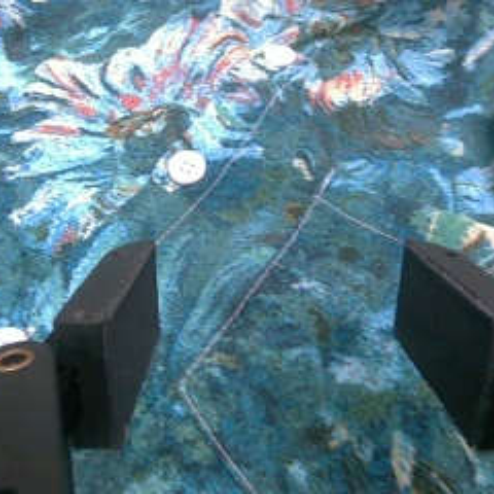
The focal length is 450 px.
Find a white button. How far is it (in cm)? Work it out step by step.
Pixel: (188, 165)
Edge pixels: (167, 167), (204, 167)
Apparent size = 204 - 167 = 37 px
True size: about 1.3 cm
Depth = focal length * true size / apparent size = 450 * 1.3 / 37 = 15.8 cm
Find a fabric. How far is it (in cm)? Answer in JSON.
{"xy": [3, 114], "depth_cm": 17.7}
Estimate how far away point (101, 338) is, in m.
0.065
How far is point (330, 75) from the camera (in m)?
0.182
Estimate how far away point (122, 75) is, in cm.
18.4
